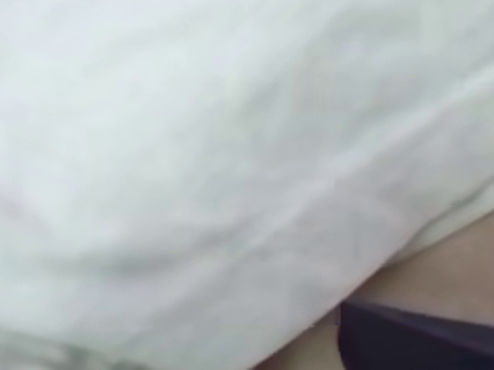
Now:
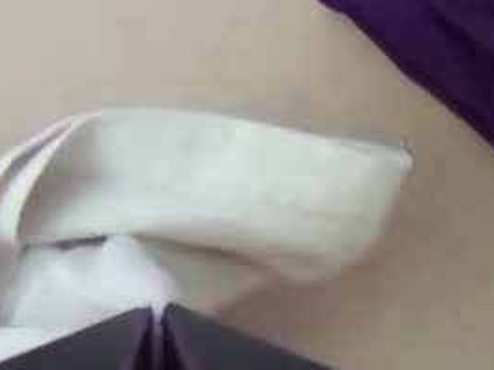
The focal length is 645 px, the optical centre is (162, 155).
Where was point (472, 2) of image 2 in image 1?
out of view
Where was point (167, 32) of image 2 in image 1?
out of view
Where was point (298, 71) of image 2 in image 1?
out of view
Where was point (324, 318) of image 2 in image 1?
out of view
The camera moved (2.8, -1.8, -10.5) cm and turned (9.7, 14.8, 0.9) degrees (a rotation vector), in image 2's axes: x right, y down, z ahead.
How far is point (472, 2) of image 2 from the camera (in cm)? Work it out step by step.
Match in image 1: out of view, so can't triangulate
Estimated depth ≈ 20.9 cm
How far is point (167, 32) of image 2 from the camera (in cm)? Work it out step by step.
Match in image 1: out of view, so can't triangulate
Estimated depth ≈ 27.2 cm
